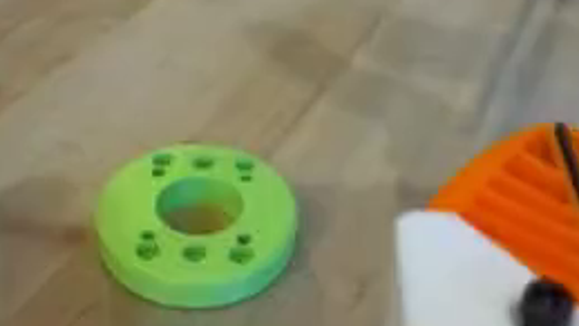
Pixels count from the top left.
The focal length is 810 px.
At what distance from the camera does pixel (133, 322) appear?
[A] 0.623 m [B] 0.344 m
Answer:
[B]
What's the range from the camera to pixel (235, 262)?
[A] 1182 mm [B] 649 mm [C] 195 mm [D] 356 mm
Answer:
[D]
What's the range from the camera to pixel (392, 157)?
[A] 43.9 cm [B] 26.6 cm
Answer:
[A]
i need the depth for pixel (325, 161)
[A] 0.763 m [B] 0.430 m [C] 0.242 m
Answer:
[B]
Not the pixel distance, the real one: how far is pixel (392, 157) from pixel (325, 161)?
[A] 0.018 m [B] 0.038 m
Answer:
[B]
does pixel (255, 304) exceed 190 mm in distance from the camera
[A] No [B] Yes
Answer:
[B]
